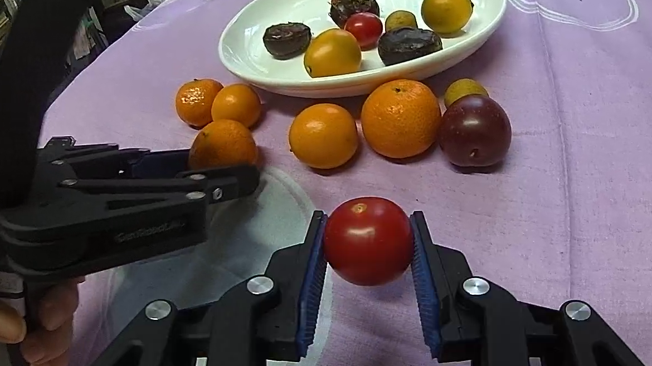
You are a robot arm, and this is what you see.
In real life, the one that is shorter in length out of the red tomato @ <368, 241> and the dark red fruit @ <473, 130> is the red tomato.
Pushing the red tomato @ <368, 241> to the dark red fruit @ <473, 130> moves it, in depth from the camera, farther
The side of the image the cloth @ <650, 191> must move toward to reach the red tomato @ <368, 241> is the left.
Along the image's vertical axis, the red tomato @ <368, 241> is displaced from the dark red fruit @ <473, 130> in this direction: down.
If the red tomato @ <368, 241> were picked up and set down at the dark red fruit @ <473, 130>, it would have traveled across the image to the right.
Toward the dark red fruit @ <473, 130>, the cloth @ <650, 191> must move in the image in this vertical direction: up.
